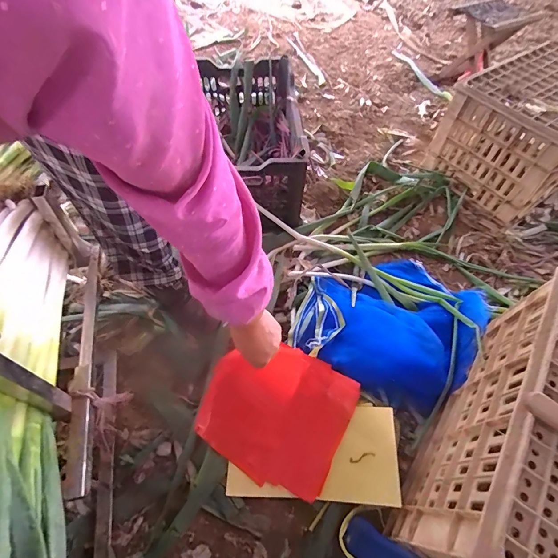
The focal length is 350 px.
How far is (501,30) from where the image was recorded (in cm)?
119.7

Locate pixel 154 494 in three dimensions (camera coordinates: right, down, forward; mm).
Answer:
(-235, 407, 656)

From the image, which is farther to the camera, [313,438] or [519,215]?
[519,215]

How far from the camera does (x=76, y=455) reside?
0.507m

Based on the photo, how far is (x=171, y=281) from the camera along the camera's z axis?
2.554 ft

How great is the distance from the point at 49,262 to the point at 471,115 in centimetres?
105.4

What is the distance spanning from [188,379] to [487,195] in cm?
95.6

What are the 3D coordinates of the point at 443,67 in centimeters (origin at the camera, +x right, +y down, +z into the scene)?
(72.5, -93.3, 152.7)

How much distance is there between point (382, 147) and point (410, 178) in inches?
9.71

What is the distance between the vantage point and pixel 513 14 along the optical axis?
3.815ft

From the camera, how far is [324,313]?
2.500 ft

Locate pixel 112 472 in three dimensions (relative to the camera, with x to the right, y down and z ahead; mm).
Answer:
(-311, 361, 646)

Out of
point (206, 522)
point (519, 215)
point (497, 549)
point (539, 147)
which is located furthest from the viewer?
point (519, 215)

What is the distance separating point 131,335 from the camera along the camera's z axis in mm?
786

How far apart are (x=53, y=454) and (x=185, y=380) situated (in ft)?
0.990

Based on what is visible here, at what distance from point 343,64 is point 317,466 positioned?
5.179 feet

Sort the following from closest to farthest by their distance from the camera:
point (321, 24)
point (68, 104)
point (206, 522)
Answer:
point (68, 104) < point (206, 522) < point (321, 24)

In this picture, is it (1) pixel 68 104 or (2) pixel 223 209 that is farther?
(2) pixel 223 209

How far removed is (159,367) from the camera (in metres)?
0.765

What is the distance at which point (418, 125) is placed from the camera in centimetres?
128.5

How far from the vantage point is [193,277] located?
0.426 meters

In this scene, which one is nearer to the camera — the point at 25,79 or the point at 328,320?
the point at 25,79

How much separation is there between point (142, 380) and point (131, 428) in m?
0.096
